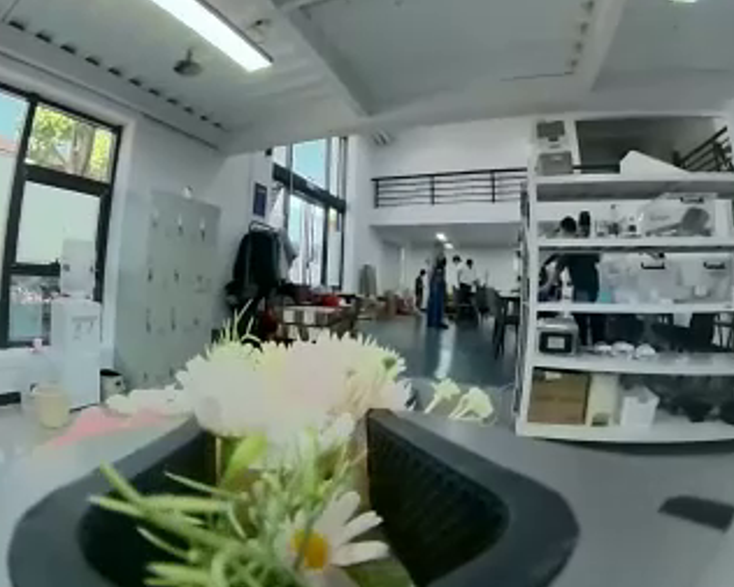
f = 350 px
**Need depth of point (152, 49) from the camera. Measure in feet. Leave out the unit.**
6.5

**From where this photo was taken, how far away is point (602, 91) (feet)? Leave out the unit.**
7.8

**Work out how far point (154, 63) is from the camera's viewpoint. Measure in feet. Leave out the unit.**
7.1

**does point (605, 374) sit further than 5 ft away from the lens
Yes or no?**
yes

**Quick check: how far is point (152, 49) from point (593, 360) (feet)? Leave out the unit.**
13.1

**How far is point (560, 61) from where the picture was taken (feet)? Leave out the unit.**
7.7

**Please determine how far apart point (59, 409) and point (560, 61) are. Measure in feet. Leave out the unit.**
14.9

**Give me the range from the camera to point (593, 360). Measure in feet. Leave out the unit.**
7.6

